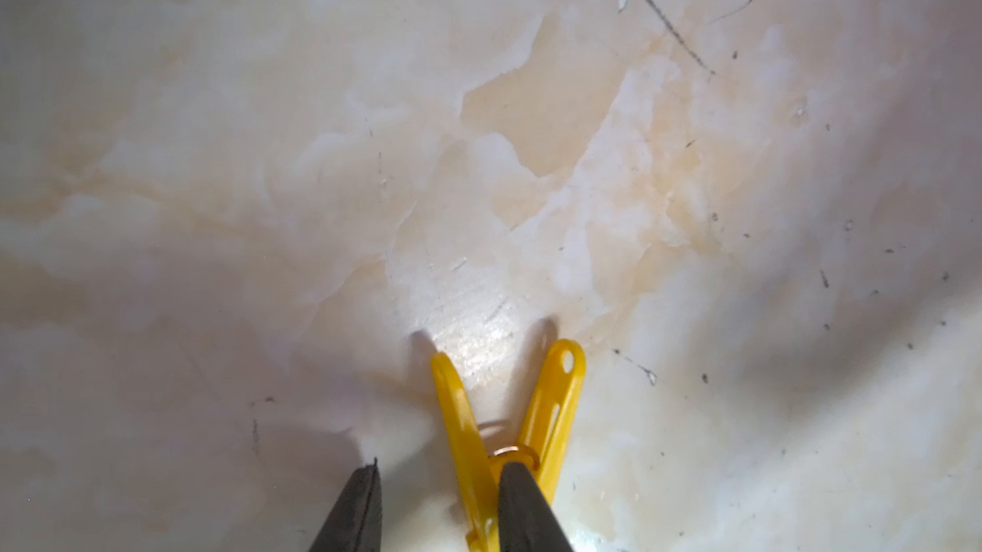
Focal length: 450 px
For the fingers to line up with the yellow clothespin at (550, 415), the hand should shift 29 millimeters to the right.
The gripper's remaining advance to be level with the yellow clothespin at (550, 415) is 16 millimeters.
